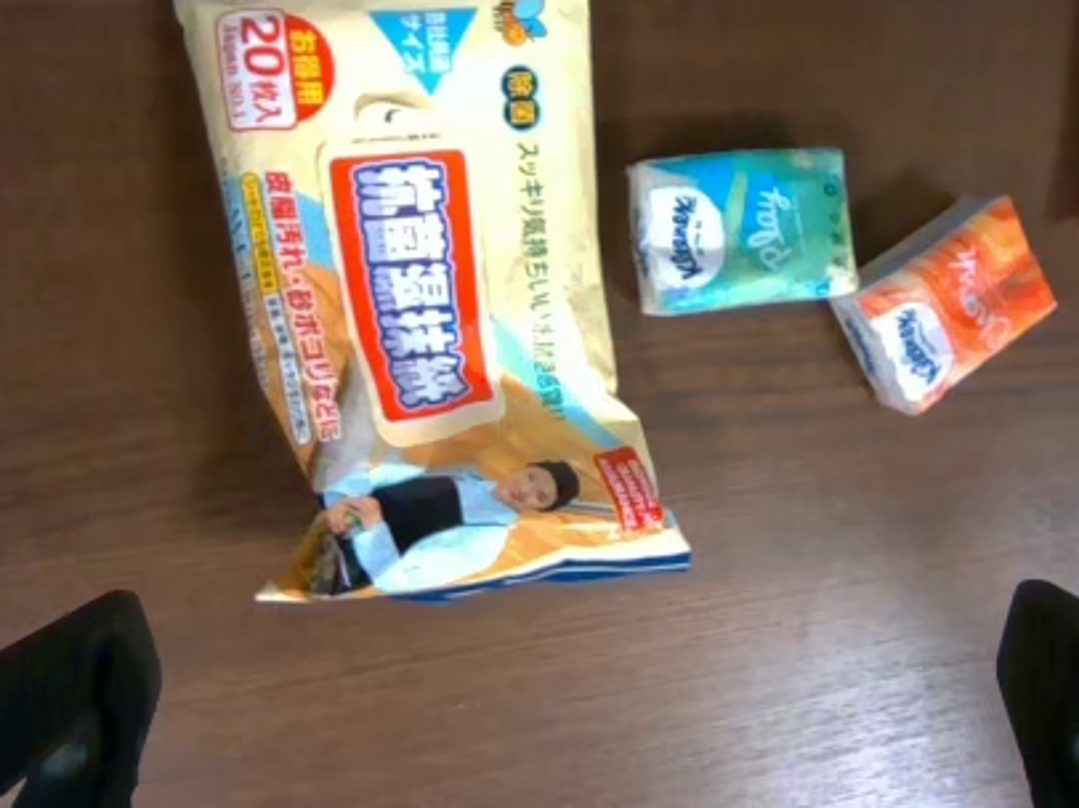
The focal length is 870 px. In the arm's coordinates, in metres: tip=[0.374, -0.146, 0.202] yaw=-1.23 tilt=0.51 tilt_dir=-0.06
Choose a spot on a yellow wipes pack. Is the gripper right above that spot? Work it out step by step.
Yellow wipes pack: at (384, 46)
Spot straight below the gripper: (454, 446)
Gap right in the image ≈ -0.024 m
Gap up in the image ≈ 0.122 m
Image right, in the arm's axes = (cos(yaw), sin(yaw)) = (cos(-1.23), sin(-1.23)) = (0.334, -0.942)
Image up, in the arm's axes = (-sin(yaw), cos(yaw)) = (0.942, 0.334)
Move = gap right × image right + gap up × image up = -0.024 × (0.334, -0.942) + 0.122 × (0.942, 0.334) = (0.107, 0.063) m
Goal = tip + move = (0.374, -0.146) + (0.107, 0.063) = (0.481, -0.083) m
Length of the move = √(0.107² + 0.063²) = 0.124 m
Lined up (within 0.02 m)? 0.124 ≥ 0.02, so no
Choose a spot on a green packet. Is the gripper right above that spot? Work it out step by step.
Green packet: at (737, 213)
Spot straight below the gripper: (454, 446)
Gap right in the image ≈ 0.096 m
Gap up in the image ≈ 0.077 m
Image right, in the arm's axes = (cos(yaw), sin(yaw)) = (cos(-1.23), sin(-1.23)) = (0.334, -0.942)
Image up, in the arm's axes = (-sin(yaw), cos(yaw)) = (0.942, 0.334)
Move = gap right × image right + gap up × image up = 0.096 × (0.334, -0.942) + 0.077 × (0.942, 0.334) = (0.105, -0.065) m
Goal = tip + move = (0.374, -0.146) + (0.105, -0.065) = (0.479, -0.211) m
Length of the move = √(0.105² + (-0.065)²) = 0.123 m
Lined up (within 0.02 m)? 0.123 ≥ 0.02, so no
